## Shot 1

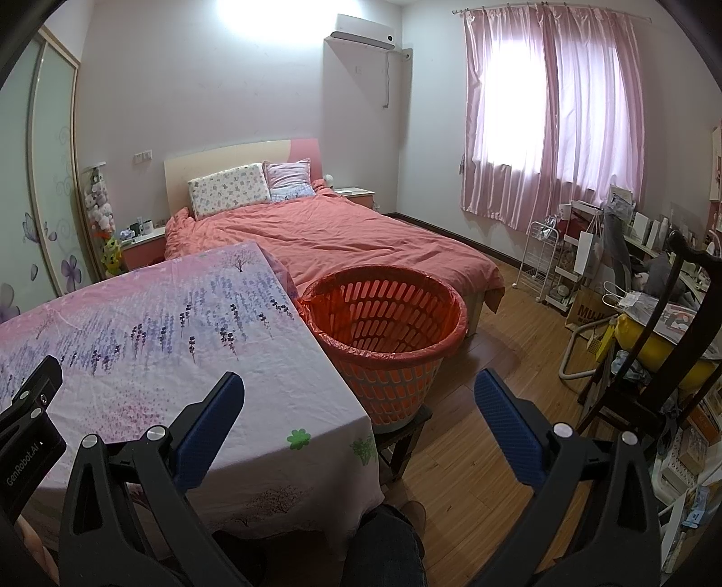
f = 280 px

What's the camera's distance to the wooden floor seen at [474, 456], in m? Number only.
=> 0.85
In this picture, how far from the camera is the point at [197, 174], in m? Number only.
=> 1.90
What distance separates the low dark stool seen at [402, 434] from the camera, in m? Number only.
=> 0.51
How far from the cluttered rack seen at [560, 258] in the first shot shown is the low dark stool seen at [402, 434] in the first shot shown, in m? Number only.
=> 1.85
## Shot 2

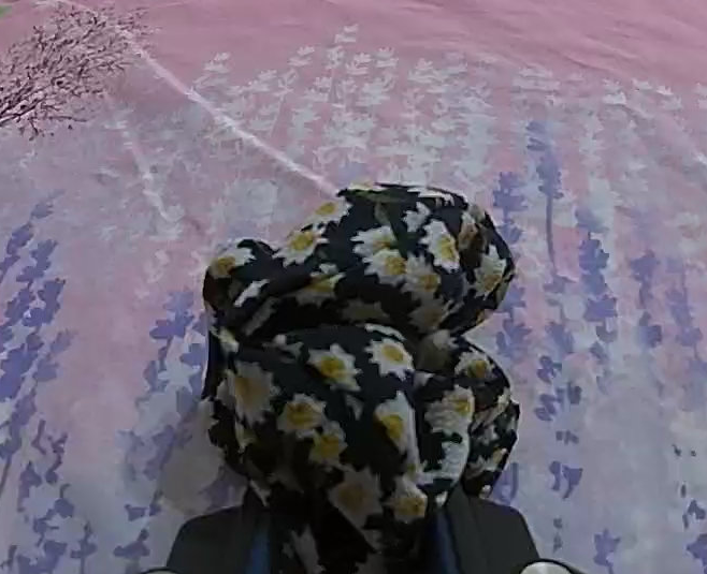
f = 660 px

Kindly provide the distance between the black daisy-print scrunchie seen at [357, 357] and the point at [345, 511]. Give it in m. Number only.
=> 0.02
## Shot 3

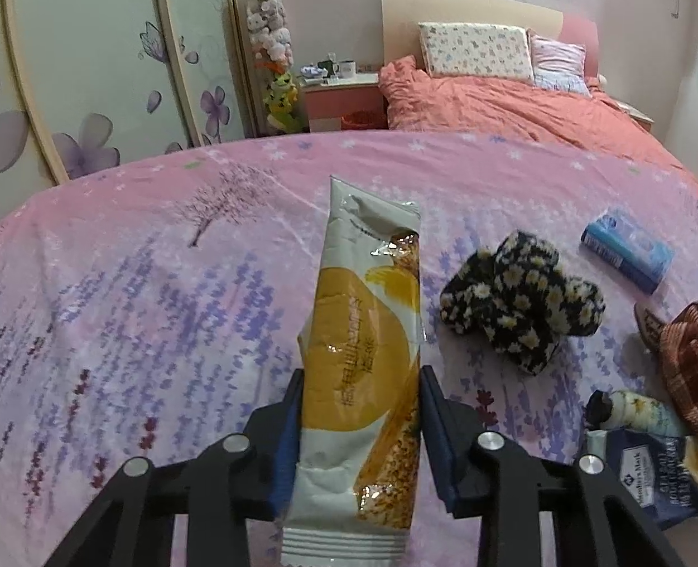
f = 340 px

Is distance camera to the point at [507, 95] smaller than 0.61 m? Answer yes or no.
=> no
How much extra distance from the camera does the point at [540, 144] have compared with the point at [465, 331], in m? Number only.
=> 0.18
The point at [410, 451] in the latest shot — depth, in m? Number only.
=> 0.09
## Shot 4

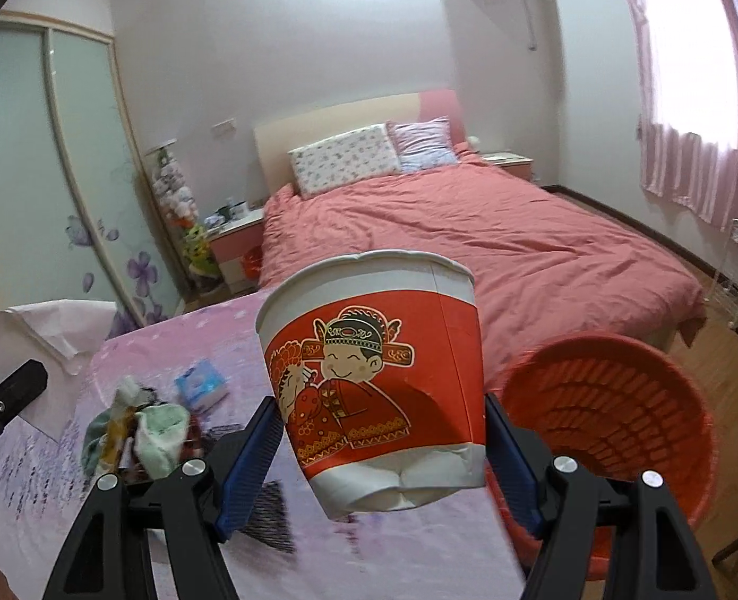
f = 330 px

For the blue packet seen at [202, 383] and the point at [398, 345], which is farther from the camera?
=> blue packet seen at [202, 383]
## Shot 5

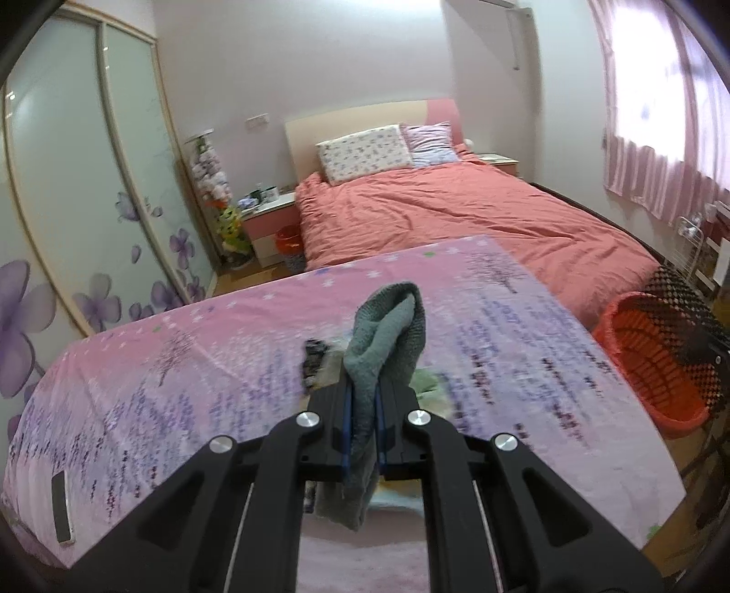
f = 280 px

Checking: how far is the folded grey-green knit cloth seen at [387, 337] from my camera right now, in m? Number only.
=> 0.11
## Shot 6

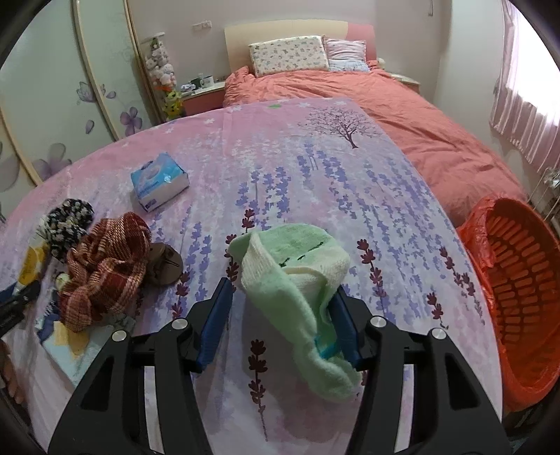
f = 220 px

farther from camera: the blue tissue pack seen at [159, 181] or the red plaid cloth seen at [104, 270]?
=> blue tissue pack
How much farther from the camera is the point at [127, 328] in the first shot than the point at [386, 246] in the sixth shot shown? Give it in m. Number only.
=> 0.21
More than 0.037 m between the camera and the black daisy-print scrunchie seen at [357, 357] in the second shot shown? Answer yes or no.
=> yes
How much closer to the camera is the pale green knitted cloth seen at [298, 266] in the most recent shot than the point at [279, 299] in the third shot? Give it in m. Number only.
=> 0.11
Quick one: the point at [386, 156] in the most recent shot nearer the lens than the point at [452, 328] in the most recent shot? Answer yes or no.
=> no
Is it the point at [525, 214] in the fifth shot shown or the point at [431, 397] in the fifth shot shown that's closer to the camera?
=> point at [431, 397] in the fifth shot shown
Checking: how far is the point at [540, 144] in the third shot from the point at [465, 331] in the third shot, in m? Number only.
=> 0.32
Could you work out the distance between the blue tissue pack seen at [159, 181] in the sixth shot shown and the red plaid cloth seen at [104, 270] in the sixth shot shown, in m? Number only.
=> 0.11
